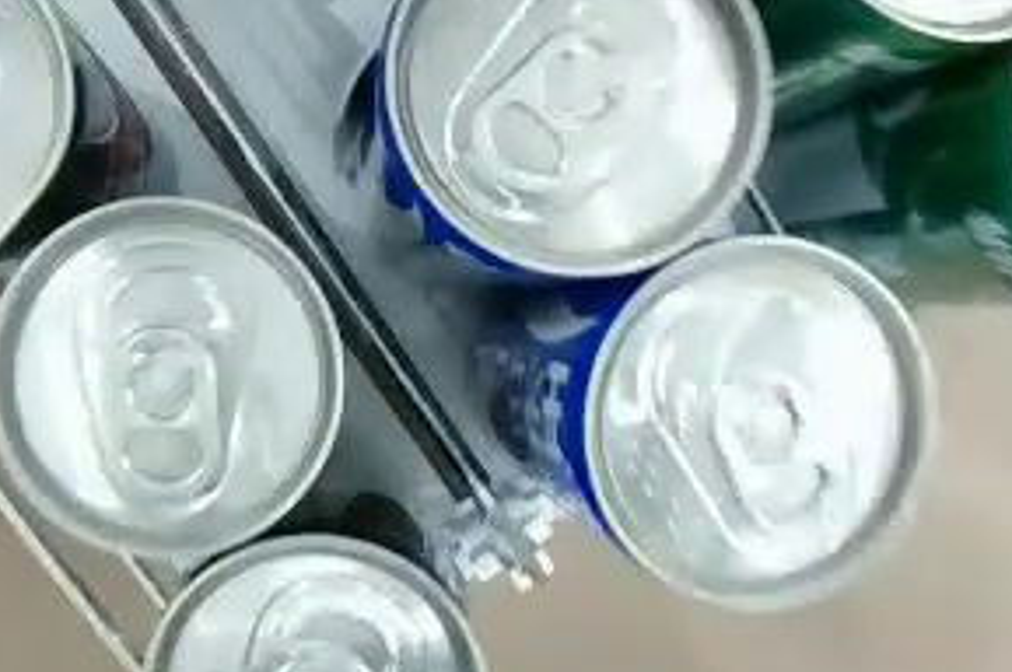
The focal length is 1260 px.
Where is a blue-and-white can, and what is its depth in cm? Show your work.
Pixel: (730, 407)
Edges: (673, 263), (774, 608)
Size in pixels = √((774 - 673)² + (608 - 263)²) = 359 px
Actual size ≈ 5.1 cm
Distance = focal length · actual size / size in pixels = 1260 · 5.1 / 359 = 17.9 cm
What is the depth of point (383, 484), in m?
0.304
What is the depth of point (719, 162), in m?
0.166
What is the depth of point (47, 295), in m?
0.174
